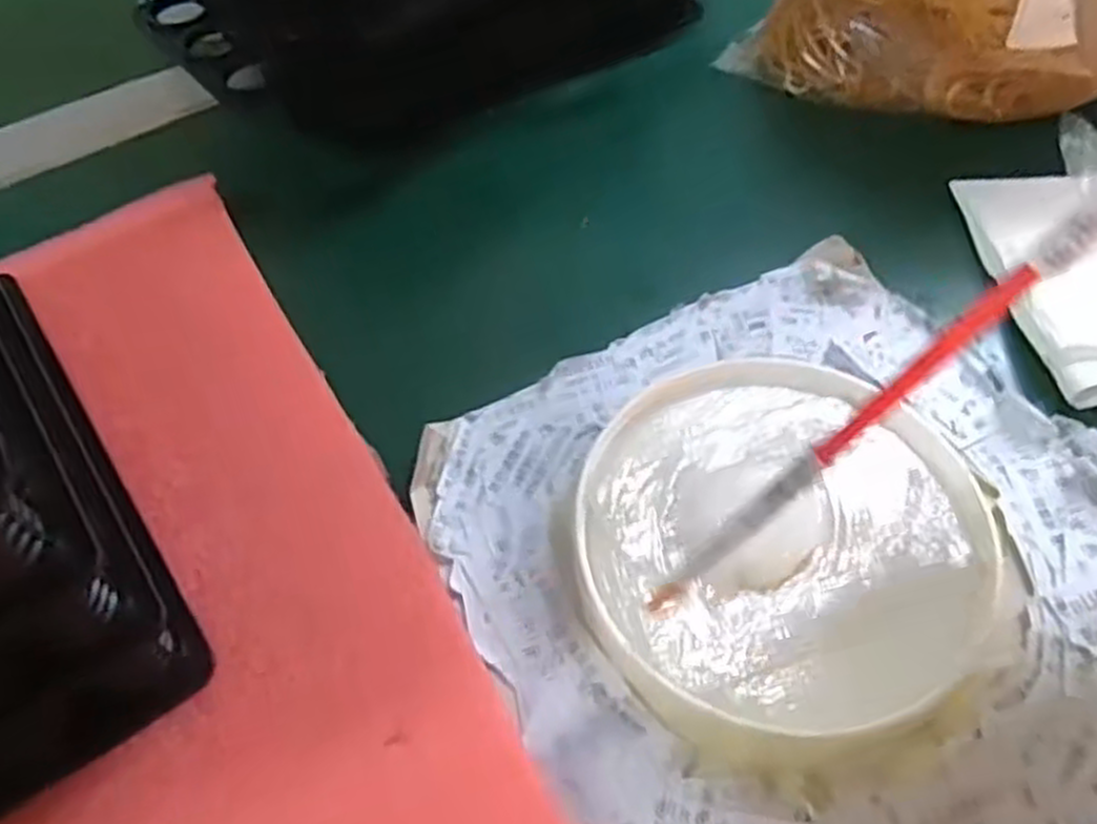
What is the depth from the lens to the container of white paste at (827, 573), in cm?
24.8
